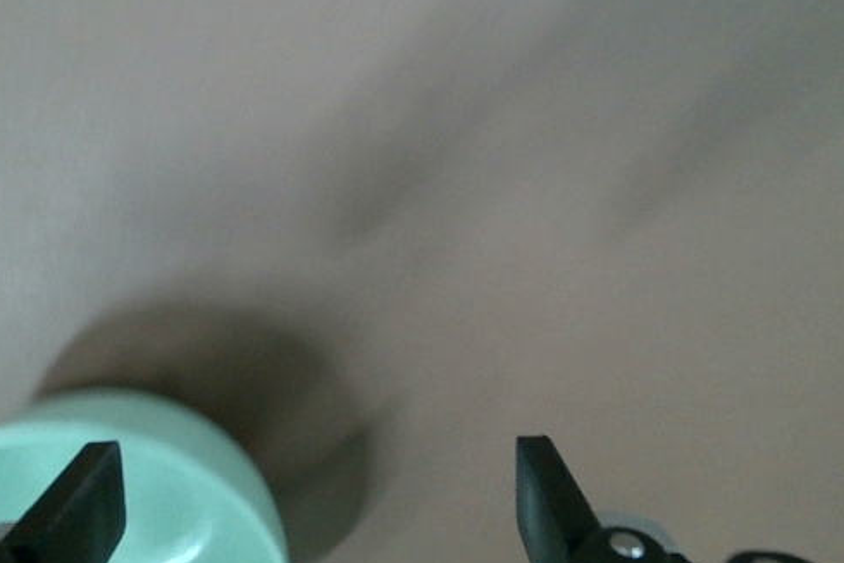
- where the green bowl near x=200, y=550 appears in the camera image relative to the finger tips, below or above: Below.
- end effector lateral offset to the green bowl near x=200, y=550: Left by 2.0 inches.
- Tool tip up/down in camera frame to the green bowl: Down.
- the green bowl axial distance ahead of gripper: 3.0 inches.
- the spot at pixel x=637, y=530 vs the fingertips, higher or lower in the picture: Lower.
